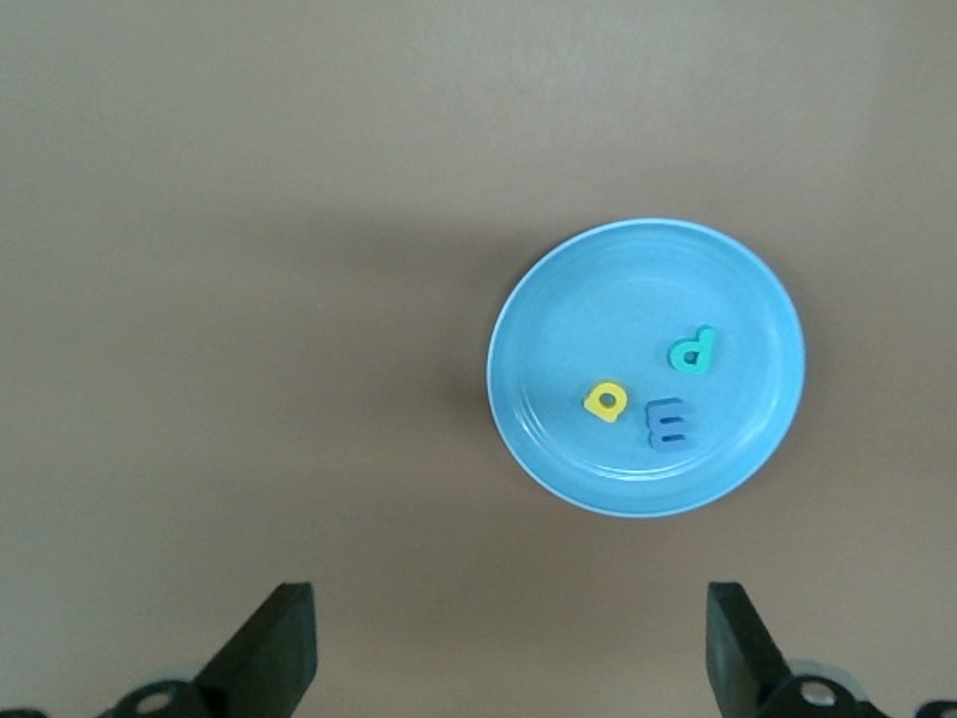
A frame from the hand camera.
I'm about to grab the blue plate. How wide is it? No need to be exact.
196 mm.
